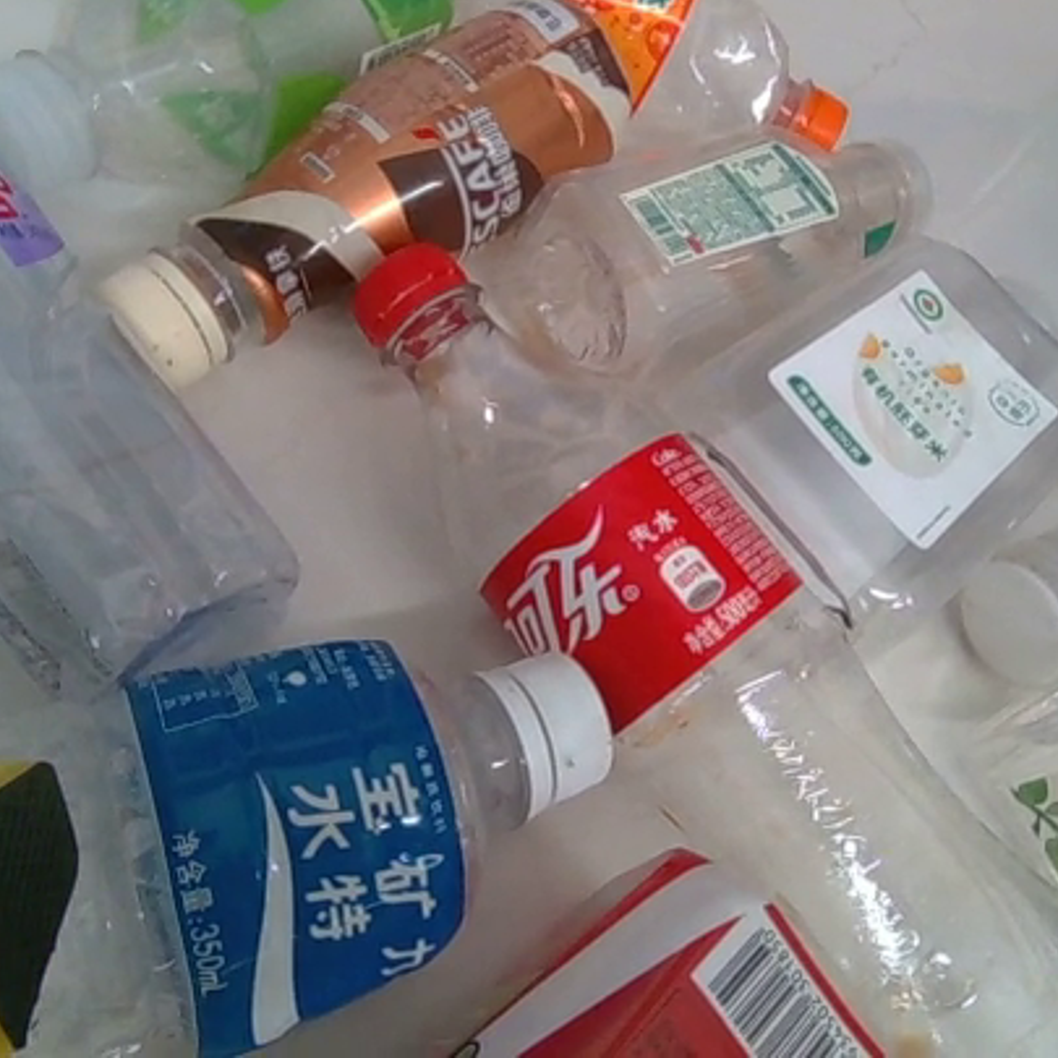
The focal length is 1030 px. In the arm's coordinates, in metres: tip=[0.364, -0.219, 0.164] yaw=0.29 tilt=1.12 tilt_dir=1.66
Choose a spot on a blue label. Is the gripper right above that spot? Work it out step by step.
Blue label: pixel (293, 764)
Where the gripper would land: (359, 972)
Gap right in the image ≈ -0.017 m
Gap up in the image ≈ 0.028 m
Image right, in the arm's axes = (cos(yaw), sin(yaw)) = (cos(0.29), sin(0.29)) = (0.958, 0.286)
Image up, in the arm's axes = (-sin(yaw), cos(yaw)) = (-0.286, 0.958)
Move = gap right × image right + gap up × image up = -0.017 × (0.958, 0.286) + 0.028 × (-0.286, 0.958) = (-0.024, 0.022) m
New position = tip + move = (0.364, -0.219) + (-0.024, 0.022) = (0.340, -0.197) m
Distance to move = √((-0.024)² + 0.022²) = 0.033 m
Lined up (within 0.02 m)? 0.033 ≥ 0.02, so no
